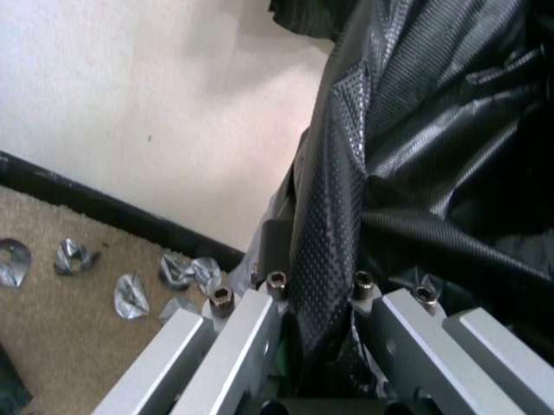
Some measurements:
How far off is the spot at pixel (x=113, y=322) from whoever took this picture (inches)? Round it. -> 16 inches
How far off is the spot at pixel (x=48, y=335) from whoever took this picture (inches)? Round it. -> 14 inches
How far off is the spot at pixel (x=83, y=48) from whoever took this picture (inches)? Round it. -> 13 inches
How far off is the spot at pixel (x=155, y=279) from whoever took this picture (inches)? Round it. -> 19 inches
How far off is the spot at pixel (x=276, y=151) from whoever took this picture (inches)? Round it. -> 16 inches
